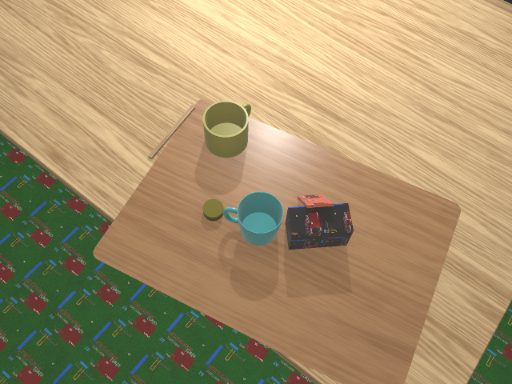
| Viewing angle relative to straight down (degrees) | 29 deg |
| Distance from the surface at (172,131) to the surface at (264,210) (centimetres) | 27 cm |
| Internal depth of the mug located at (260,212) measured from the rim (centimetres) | 7 cm |
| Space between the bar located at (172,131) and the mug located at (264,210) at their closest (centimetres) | 21 cm |
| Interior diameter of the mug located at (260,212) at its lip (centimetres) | 8 cm |
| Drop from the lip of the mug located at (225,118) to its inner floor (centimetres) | 7 cm |
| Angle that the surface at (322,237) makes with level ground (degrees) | 89 deg |
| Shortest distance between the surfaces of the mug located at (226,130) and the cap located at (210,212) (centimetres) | 11 cm |
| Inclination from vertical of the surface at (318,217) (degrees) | 90 deg |
